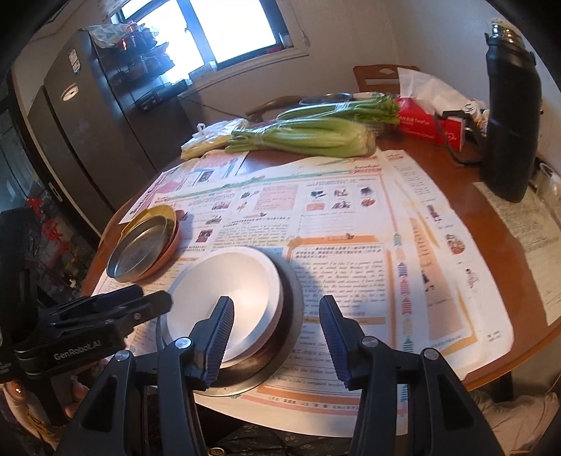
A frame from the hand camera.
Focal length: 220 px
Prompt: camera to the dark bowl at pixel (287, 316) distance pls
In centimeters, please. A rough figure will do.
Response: Depth: 15 cm.

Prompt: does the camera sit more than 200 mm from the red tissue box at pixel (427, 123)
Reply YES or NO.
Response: YES.

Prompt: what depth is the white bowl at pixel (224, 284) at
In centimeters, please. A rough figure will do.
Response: That's 20 cm.

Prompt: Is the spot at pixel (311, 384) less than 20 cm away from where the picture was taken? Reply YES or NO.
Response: YES.

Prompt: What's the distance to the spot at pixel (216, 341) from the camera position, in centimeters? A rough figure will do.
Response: Approximately 8 cm.

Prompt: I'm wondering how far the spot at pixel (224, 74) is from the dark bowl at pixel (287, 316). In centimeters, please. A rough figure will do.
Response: About 152 cm.

